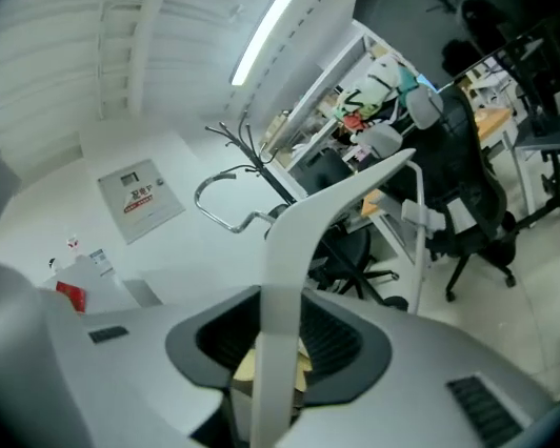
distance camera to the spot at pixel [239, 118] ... 8.0 feet
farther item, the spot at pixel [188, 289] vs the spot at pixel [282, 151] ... the spot at pixel [282, 151]
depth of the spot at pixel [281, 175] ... 7.6 feet
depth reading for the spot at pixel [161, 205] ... 3.4 feet
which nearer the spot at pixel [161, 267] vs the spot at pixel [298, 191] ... the spot at pixel [161, 267]
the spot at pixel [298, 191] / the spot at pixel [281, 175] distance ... 1.2 feet
